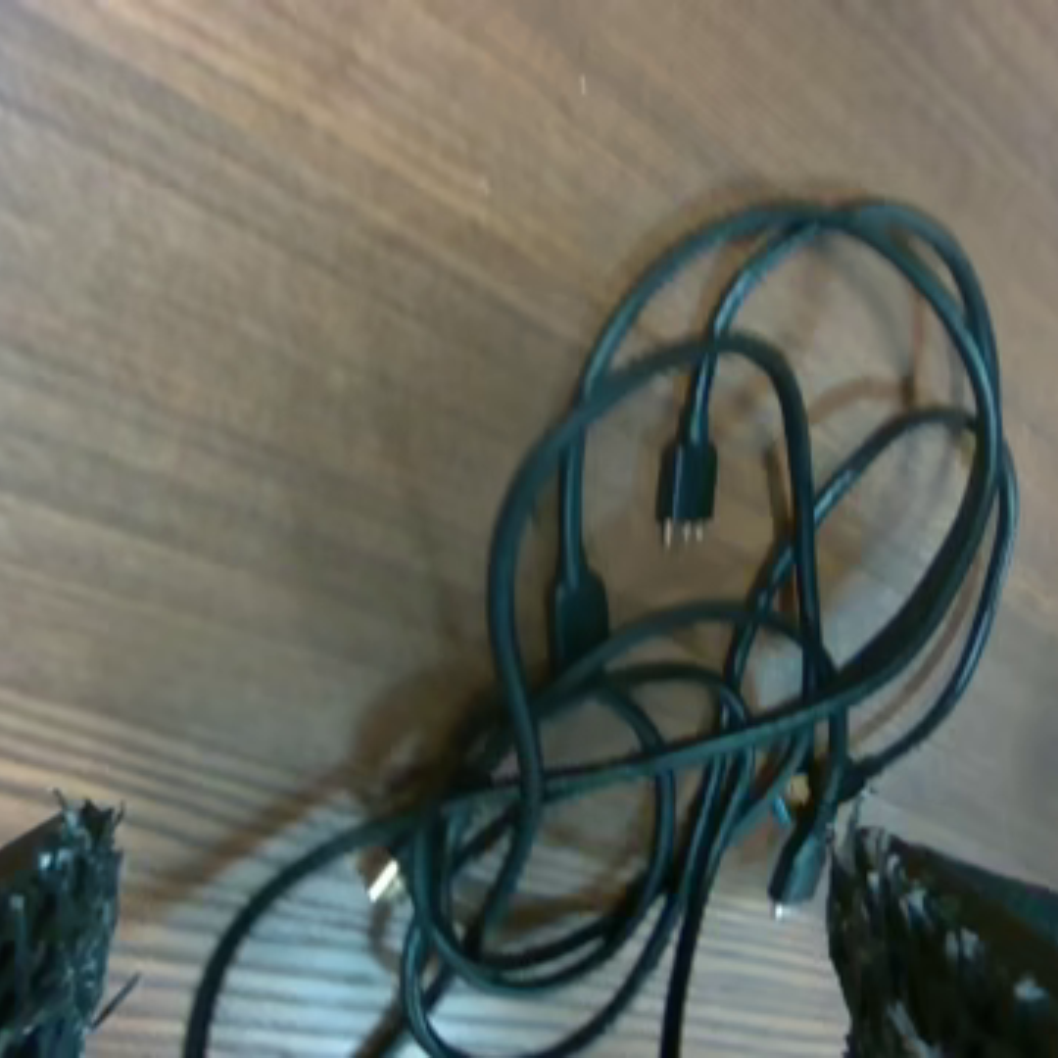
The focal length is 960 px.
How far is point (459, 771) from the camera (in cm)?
24.5
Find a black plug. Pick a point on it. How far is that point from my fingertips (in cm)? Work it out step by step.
Where the fingertips would meet: pixel (477, 869), depth ≈ 9.5 cm
Black plug: pixel (692, 459), depth ≈ 25.1 cm
Ahead = object depth − fingertip depth = 25.1 − 9.5 = 15.6 cm
Right of the fingertips ≈ 5.5 cm
Down from the fingertips ≈ -5.3 cm
Distance = √(ahead² + right² + down²) = √(15.6² + 5.5² + (-5.3)²) = 17.4 cm
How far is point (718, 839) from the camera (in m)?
0.29
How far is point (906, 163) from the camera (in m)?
0.26
